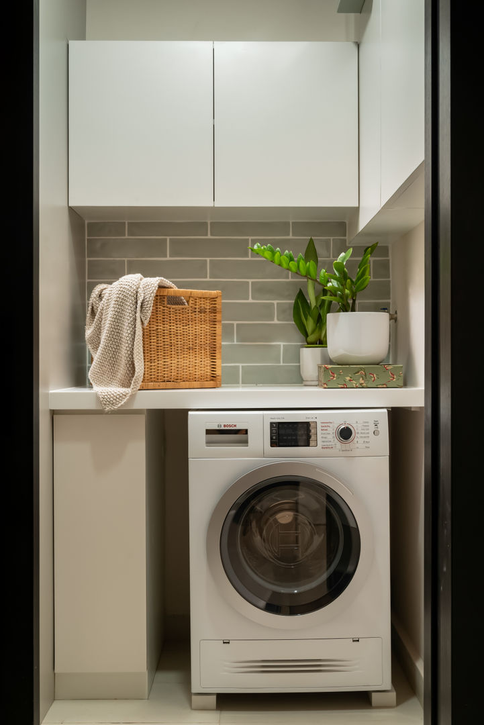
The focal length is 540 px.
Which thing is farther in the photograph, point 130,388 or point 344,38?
point 344,38

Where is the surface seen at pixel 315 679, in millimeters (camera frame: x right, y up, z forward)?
(226, -979, 1671)

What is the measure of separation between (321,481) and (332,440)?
13cm

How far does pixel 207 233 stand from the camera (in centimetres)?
231

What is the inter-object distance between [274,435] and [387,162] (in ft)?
2.94

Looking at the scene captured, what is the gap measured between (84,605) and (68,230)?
4.35 feet

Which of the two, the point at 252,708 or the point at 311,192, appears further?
the point at 311,192

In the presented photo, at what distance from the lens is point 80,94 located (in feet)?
6.54

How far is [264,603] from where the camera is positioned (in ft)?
5.35

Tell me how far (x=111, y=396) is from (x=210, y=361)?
1.23 feet

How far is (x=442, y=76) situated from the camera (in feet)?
2.76

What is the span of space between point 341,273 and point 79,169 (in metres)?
1.03

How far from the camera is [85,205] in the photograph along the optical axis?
6.61 ft

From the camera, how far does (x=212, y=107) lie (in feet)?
6.59

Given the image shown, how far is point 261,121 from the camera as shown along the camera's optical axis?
6.60 feet

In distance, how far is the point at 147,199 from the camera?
2.02m

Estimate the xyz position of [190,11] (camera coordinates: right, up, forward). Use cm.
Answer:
(-22, 150, 231)

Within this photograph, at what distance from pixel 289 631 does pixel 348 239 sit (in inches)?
59.7

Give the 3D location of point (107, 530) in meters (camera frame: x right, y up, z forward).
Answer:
(-0.43, -0.54, 1.73)

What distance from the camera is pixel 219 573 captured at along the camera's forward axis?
1.65 meters
